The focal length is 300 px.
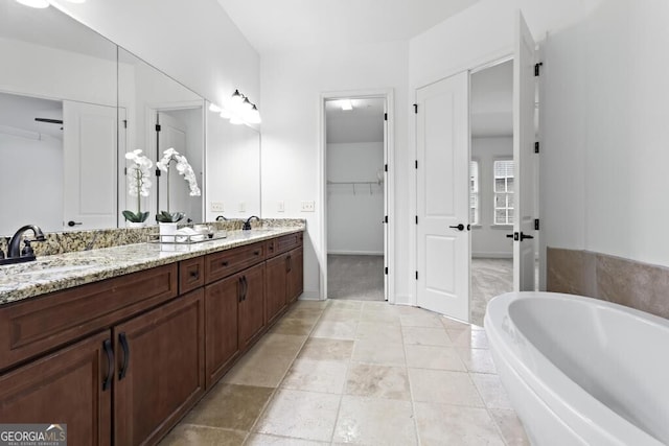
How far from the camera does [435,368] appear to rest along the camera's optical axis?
1.96m

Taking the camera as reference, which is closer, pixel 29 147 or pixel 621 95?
pixel 29 147

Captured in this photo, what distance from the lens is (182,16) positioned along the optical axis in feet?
7.33

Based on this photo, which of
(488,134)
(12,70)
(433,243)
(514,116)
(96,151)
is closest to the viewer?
(12,70)

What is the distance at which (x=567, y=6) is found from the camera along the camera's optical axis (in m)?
2.03

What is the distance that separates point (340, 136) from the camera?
6328 mm

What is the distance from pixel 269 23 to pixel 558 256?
3.22 meters

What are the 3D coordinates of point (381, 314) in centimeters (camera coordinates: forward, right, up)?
(297, 46, -91)

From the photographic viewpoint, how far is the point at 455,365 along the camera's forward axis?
200 cm

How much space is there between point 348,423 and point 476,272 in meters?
4.28

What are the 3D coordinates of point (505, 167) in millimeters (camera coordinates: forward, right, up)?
(6406, 3640, 1180)

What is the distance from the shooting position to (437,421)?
1.46 meters

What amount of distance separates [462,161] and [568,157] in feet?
2.83

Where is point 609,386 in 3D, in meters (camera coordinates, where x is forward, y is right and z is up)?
(1.20, 1.10, -0.66)

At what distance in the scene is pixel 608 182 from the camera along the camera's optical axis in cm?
169

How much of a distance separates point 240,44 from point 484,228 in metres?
5.71

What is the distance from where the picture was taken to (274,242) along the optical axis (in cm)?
257

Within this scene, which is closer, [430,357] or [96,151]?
[96,151]

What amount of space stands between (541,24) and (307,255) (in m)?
2.89

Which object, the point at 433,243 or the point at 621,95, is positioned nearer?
the point at 621,95

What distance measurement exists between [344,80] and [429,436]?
129 inches

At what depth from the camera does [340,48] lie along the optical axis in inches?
133

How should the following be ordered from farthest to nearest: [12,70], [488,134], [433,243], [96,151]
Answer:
[488,134] → [433,243] → [96,151] → [12,70]
